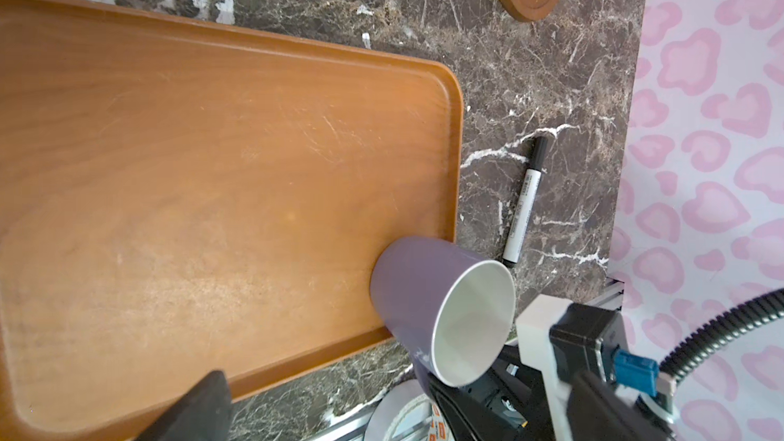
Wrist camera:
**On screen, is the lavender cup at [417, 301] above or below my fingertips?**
Above

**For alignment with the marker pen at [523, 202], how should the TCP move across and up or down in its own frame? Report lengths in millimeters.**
150 millimeters to the right, 104 millimeters down

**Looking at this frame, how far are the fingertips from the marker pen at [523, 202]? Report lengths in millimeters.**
341 millimeters

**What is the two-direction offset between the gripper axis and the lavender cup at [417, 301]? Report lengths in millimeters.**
17 millimeters to the right, 85 millimeters down

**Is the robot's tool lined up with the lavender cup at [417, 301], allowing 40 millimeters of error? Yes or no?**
No

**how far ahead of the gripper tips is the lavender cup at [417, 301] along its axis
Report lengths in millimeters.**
123 millimeters

